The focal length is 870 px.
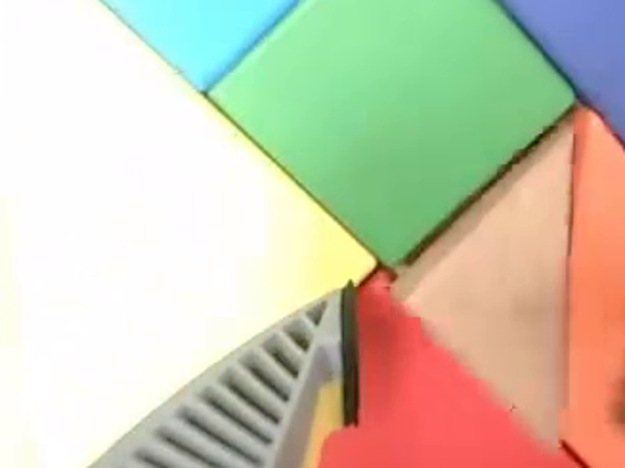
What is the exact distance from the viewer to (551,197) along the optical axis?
12.1cm

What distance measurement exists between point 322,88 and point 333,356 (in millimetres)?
35

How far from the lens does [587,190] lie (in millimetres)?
121

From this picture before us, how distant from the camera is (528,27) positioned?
116 millimetres

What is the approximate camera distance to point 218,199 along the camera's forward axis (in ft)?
0.409

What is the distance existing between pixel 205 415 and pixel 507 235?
0.162 feet

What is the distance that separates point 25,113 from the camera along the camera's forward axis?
12.0 cm

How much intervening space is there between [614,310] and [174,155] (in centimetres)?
6.9

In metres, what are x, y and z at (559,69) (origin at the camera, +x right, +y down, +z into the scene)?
(0.034, -0.023, 0.118)

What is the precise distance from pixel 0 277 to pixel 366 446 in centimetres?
5.9

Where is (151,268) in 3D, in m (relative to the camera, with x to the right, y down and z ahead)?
(-0.023, 0.005, 0.128)

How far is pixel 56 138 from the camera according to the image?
0.122m

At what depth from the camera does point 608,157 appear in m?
0.120

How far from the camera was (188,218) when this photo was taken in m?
0.126

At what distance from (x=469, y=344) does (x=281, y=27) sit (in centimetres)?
5.4

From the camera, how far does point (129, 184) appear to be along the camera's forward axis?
12.4 centimetres

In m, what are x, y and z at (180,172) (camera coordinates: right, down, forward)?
(-0.018, -0.009, 0.123)

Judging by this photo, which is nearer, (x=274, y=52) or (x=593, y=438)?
(x=274, y=52)

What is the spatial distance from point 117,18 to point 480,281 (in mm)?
62
